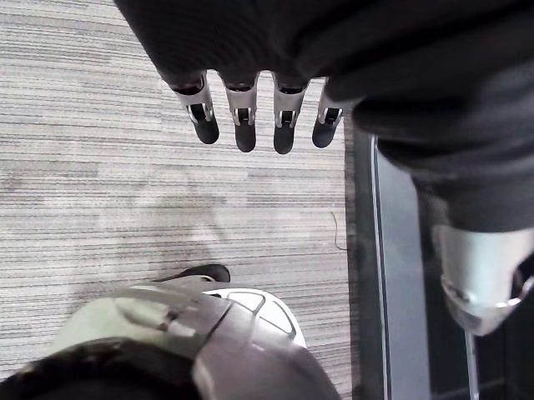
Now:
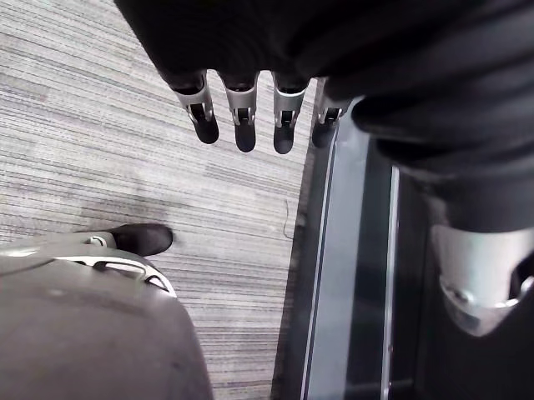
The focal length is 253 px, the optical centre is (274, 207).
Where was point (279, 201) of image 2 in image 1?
[325, 214]
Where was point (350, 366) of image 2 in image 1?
[434, 375]
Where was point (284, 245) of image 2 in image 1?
[339, 257]
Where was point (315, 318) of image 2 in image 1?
[387, 334]
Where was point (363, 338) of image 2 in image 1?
[443, 346]
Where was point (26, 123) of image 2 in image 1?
[86, 199]
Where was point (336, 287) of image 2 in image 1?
[404, 298]
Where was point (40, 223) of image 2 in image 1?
[117, 284]
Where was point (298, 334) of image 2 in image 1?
[371, 348]
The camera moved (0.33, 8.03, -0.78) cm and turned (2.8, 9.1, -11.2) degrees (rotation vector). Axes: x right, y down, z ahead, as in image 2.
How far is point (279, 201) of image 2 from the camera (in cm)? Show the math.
Same point in image 1: (325, 214)
Lens distortion: small
With the camera's turn undone = (325, 214) rotated by (-2.8, -9.1, 11.2) degrees = (281, 232)
Parallax in y = 232 - 201 = 31 px
Pixels from centre = 232 - 207 = 25 px
Depth = (focal length × move down - pixels from centre × move ahead) / parallax = (253 × 8.03 - 25 × (-0.78)) / 31 = (2031.59 - (-19.5)) / 31 = 2051.09 / 31 = 66.2 cm
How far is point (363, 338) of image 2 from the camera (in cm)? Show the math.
Same point in image 1: (443, 346)
Lens distortion: small
With the camera's turn undone = (443, 346) rotated by (-2.8, -9.1, 11.2) degrees = (366, 376)
Parallax in y = 376 - 338 = 38 px
Pixels from centre = 376 - 207 = 169 px
Depth = (focal length × move down - pixels from centre × move ahead) / parallax = (253 × 8.03 - 169 × (-0.78)) / 38 = (2031.59 - (-131.82)) / 38 = 2163.41 / 38 = 56.9 cm
